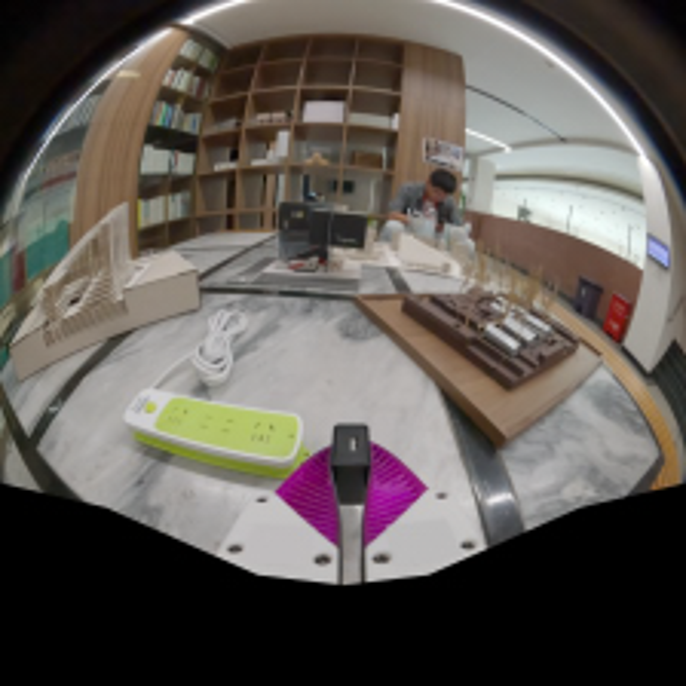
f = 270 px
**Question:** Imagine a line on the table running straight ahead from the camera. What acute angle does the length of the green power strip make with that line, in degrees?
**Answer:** 89

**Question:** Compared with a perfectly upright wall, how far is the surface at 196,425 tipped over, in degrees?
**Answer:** 89

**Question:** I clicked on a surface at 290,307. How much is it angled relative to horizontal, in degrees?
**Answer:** 0

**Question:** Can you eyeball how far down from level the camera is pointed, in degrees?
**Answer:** 30

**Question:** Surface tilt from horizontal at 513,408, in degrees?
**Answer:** 0

